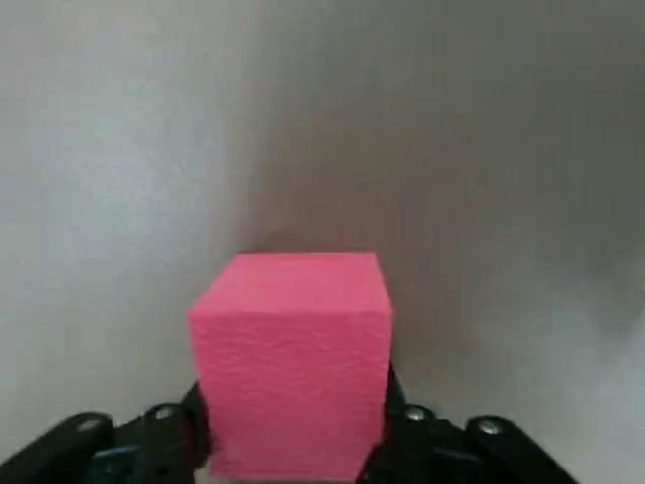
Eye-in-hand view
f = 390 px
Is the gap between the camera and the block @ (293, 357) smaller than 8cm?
no
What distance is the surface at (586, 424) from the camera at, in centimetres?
About 17.5cm from the camera.
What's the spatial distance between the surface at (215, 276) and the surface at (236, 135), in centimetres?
5.9cm
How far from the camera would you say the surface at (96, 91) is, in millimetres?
The surface at (96, 91) sits about 150mm away.
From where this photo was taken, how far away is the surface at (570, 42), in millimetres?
The surface at (570, 42) sits about 136mm away.
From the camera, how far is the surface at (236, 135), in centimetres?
Looks like 15.1cm.
